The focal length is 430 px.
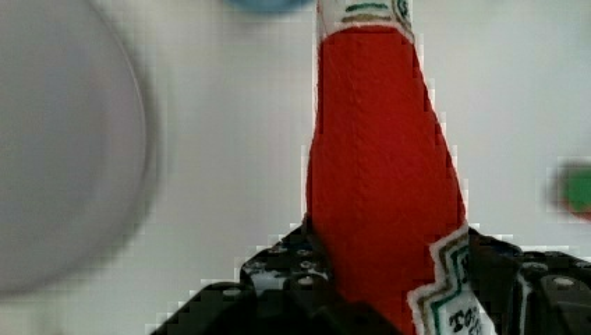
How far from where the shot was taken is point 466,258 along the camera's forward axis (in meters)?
0.15

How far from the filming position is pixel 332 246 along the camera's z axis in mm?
147

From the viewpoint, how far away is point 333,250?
0.15 m
